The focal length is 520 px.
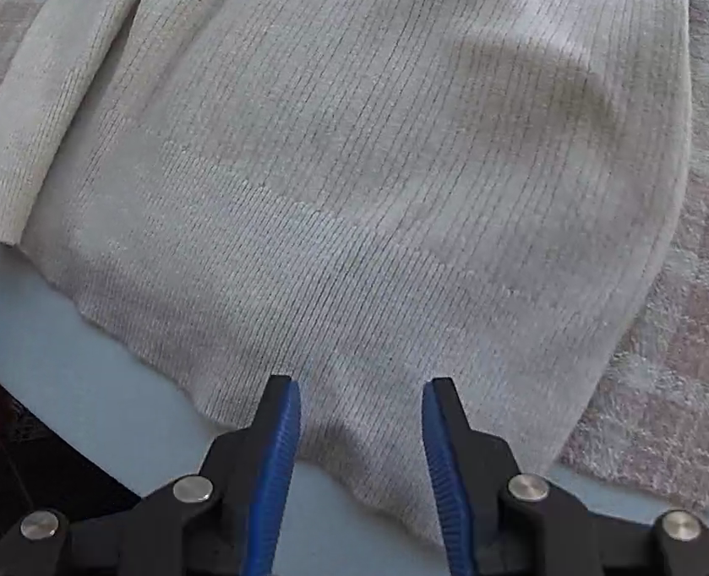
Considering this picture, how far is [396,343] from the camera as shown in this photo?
160mm

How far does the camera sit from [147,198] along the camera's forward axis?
7.48 inches

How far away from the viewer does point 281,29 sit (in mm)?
182

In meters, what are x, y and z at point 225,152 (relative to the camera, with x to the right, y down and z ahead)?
(-0.048, -0.050, 0.185)

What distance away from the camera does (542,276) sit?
0.494 ft

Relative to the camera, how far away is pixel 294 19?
18.1cm

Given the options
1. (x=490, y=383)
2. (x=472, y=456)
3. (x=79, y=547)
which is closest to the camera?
(x=79, y=547)

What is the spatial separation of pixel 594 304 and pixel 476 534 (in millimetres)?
88

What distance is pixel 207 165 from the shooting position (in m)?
0.186

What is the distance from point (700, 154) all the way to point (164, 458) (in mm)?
226

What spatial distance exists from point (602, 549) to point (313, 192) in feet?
0.454

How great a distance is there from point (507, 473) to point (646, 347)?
0.252 ft

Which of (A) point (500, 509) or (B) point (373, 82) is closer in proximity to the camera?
(A) point (500, 509)

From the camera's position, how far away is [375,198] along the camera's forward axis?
16.8 centimetres

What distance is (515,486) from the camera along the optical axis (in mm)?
90

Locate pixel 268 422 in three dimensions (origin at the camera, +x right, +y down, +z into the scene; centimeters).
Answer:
(-1.9, 3.0, 11.0)
